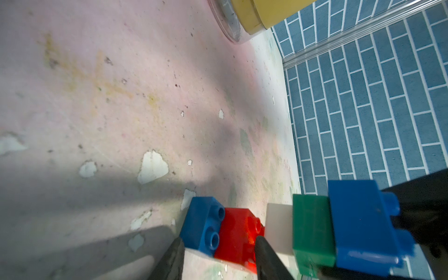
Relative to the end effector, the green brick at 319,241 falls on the right.
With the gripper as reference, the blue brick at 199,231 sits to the left.
